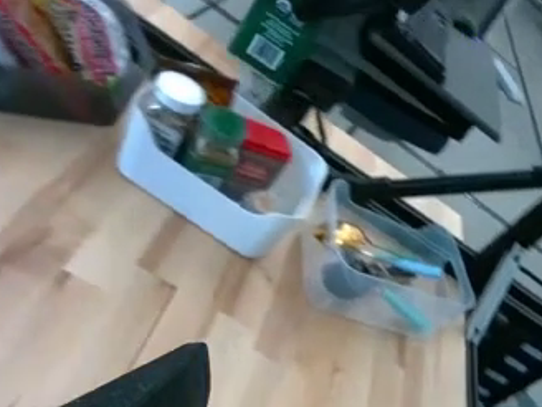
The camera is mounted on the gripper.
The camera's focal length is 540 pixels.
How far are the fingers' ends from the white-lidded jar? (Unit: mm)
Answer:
447
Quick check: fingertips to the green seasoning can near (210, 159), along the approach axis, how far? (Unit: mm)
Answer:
423
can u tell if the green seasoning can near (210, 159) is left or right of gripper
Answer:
left
